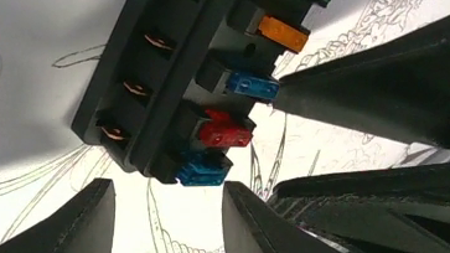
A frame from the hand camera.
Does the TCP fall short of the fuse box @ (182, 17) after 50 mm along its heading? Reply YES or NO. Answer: NO.
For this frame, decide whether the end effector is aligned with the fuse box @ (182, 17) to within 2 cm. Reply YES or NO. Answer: NO.
